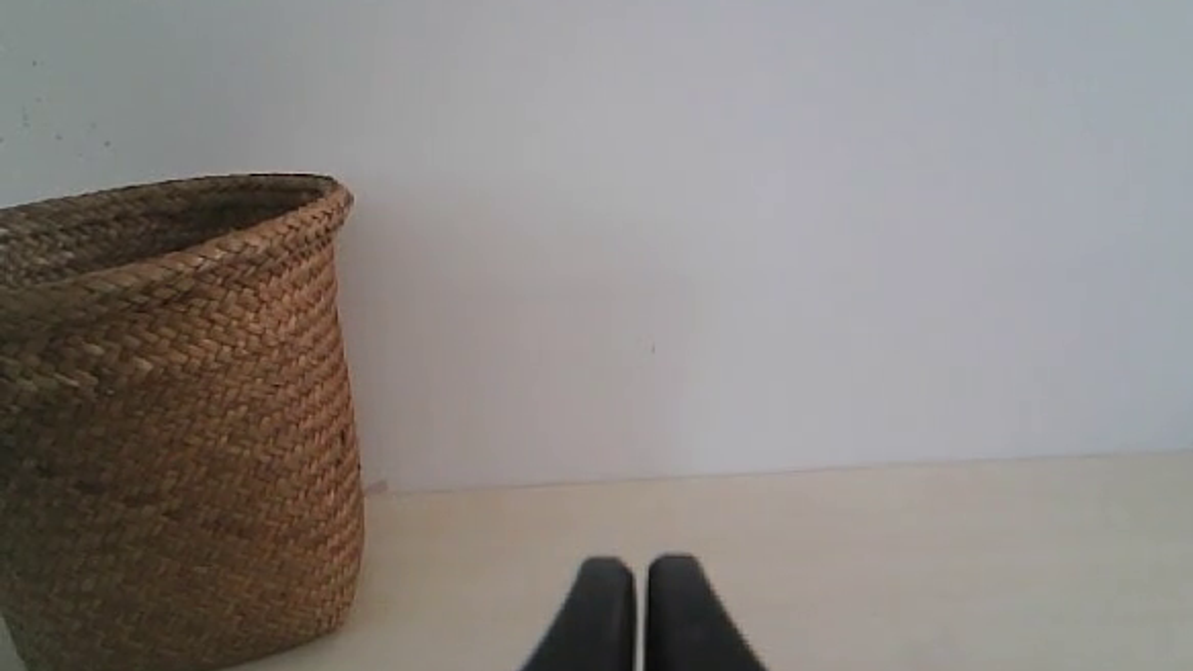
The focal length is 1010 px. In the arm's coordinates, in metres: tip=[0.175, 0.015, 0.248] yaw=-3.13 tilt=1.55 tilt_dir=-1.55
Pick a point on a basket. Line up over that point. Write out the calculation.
Basket: at (177, 461)
Going straight down, the gripper lands: below the image
Error right in the image ≈ -0.235 m
Error up in the image ≈ 0.333 m
Image right, in the arm's axes = (cos(yaw), sin(yaw)) = (cos(-3.13), sin(-3.13)) = (-1.000, -0.012)
Image up, in the arm's axes = (-sin(yaw), cos(yaw)) = (0.012, -1.000)
Move = error right · image right + error up · image up = -0.235 · (-1.000, -0.012) + 0.333 · (0.012, -1.000) = (0.239, -0.330) m
Goal = tip + move = (0.175, 0.015) + (0.239, -0.330) = (0.414, -0.315) m
Length of the move = √(0.239² + (-0.330)²) = 0.407 m
Lined up before the move (within 0.02 m)? 0.407 ≥ 0.02, so no
